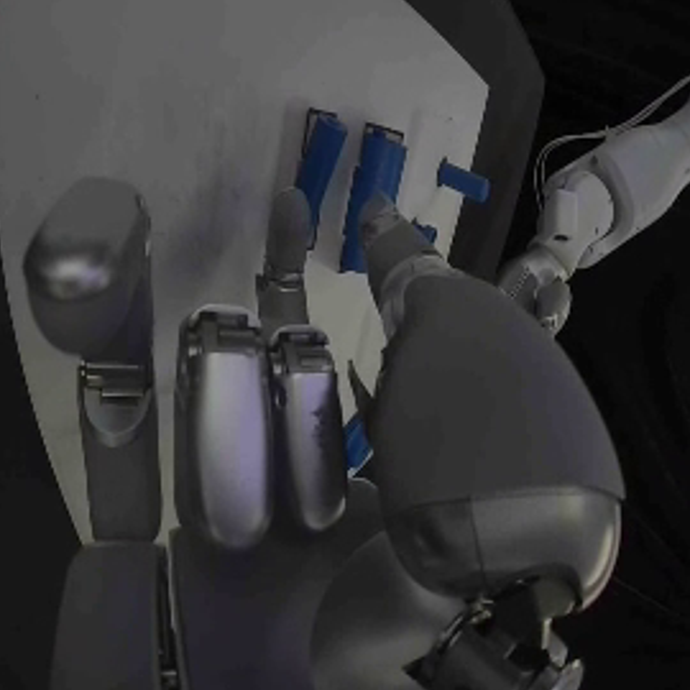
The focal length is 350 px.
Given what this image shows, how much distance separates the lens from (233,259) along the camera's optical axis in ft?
0.48

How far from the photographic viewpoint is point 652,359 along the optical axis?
0.73 metres

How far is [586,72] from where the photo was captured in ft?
3.04

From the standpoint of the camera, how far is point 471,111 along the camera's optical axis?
290 mm

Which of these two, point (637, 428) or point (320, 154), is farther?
point (637, 428)

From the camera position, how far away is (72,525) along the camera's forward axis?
125 millimetres

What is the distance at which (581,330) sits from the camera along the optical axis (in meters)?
0.82

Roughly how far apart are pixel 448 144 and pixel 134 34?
256 millimetres

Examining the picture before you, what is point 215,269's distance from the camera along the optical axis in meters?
0.14

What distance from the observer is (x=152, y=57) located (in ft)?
0.27

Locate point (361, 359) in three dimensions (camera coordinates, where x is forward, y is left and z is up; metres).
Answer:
(0.290, -0.014, -0.009)

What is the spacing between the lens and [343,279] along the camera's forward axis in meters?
0.23

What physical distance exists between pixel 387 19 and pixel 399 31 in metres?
0.01

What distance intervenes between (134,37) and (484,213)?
0.46m

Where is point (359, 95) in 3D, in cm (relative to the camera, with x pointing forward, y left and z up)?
(16.5, -0.8, 10.7)

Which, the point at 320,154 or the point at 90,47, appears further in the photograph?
the point at 320,154

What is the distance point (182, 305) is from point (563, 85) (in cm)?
144.1

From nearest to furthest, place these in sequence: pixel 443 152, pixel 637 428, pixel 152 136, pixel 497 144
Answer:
pixel 152 136
pixel 443 152
pixel 497 144
pixel 637 428

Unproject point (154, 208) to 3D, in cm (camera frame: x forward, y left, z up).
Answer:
(10.8, 6.9, 3.8)

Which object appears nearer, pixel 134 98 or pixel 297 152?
pixel 134 98

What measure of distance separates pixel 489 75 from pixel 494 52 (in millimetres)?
23

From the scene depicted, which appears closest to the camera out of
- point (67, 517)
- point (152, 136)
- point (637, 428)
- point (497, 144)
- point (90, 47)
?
point (90, 47)

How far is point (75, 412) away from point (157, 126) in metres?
0.09
